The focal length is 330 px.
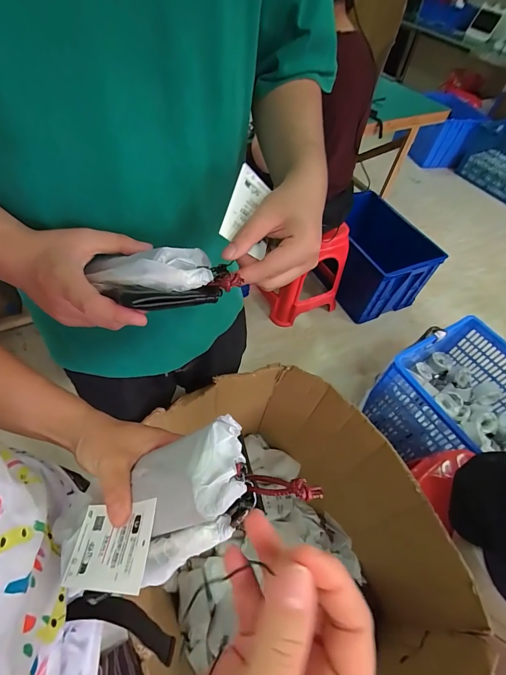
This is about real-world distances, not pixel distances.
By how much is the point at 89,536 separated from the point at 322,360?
1435mm

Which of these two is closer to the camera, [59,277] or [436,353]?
[59,277]

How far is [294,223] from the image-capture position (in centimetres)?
30.6

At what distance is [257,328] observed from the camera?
1715 mm

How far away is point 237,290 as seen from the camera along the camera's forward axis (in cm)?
60.9

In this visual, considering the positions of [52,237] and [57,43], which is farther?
[52,237]

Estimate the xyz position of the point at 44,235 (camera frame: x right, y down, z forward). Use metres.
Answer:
(-0.202, -0.099, 0.323)

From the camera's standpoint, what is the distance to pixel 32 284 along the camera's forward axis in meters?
0.306

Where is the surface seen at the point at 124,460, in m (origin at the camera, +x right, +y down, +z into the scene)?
(-0.109, 0.105, 0.283)

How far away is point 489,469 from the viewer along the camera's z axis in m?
0.745

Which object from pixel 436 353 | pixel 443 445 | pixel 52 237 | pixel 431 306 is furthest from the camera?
pixel 431 306

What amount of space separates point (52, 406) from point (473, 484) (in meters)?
0.850

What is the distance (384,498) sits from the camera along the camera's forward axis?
786 millimetres

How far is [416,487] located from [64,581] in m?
0.647

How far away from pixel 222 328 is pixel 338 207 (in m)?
0.915

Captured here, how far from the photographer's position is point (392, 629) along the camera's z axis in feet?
2.639

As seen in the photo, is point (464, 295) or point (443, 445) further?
point (464, 295)

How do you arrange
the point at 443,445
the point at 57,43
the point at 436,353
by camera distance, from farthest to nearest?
1. the point at 436,353
2. the point at 443,445
3. the point at 57,43

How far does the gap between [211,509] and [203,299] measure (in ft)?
0.564

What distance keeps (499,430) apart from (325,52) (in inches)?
55.94

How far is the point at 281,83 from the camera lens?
417 mm

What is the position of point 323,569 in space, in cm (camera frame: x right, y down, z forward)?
(3.0, 9.8, 14.1)

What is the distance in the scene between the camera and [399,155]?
2.009 metres
